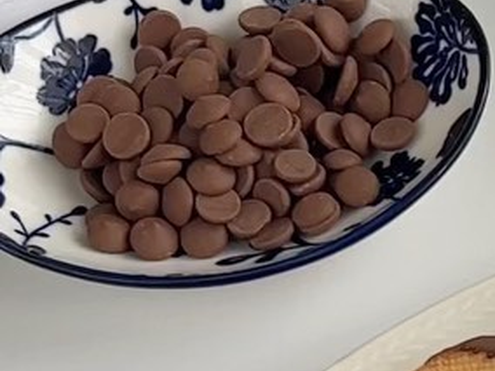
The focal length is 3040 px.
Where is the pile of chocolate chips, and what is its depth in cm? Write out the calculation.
Pixel: (244, 128)
Edges: (84, 185), (410, 65)
Span in the image = √((410 − 84)² + (185 − 65)²) = 347 px
Real span ≈ 10.7 cm
Distance from the camera = focal length × real span / span in the image = 3040 × 10.7 / 347 = 93.7 cm
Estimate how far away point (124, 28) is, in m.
0.963
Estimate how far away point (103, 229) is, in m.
0.923
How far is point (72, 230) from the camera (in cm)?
93.3
